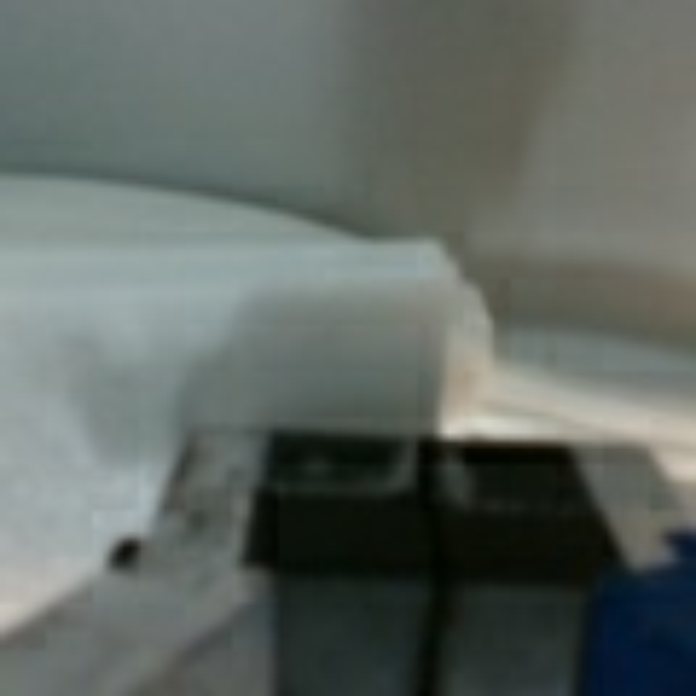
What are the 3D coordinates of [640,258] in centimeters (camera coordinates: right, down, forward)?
(2.3, -1.0, 7.6)

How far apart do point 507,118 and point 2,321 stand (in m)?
0.040

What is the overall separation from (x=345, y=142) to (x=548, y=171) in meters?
0.017

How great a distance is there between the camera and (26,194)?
7.0 cm

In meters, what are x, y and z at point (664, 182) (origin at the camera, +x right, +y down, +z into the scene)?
(0.023, -0.016, 0.072)

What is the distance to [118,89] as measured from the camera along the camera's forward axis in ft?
0.224

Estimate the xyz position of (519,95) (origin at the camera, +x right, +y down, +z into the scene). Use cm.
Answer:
(1.1, -2.2, 6.8)

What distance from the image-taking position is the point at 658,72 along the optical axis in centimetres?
6.7

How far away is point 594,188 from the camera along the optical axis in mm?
72

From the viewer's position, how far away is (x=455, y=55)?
0.066 meters

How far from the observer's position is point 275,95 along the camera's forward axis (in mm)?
68

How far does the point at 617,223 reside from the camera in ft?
0.243

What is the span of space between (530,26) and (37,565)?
0.174 ft

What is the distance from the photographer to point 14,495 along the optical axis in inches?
2.42

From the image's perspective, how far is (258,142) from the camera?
7.0 cm

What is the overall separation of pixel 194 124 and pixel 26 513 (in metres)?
0.032

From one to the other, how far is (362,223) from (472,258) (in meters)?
0.010
